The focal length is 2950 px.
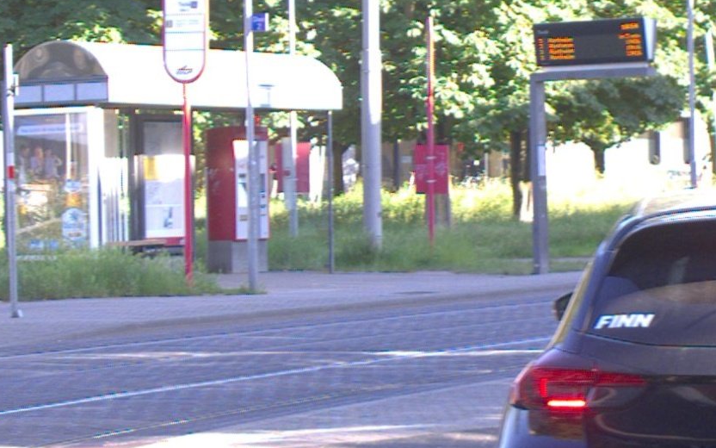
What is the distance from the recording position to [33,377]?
21.4 m

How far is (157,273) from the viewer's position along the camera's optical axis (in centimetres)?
3268

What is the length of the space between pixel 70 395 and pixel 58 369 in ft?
9.26

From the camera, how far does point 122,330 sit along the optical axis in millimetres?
26583

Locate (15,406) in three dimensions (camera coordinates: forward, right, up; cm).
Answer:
(1886, -220, -116)

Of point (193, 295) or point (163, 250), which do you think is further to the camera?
point (163, 250)

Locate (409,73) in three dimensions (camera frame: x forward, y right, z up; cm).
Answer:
(5334, 92, 270)

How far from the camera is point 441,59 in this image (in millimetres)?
52484

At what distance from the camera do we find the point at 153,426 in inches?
682

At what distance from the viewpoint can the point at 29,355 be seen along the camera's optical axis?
23.5m

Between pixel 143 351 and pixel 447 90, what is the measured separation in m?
29.1

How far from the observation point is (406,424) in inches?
665

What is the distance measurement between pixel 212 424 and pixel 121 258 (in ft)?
50.9

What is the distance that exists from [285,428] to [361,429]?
0.48 m

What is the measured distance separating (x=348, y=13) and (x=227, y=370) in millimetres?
31561

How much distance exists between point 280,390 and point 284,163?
68.6 ft

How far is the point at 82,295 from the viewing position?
31.4 m

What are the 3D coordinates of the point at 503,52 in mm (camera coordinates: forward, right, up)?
(53282, 2617, 3057)

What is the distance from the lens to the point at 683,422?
23.9 ft
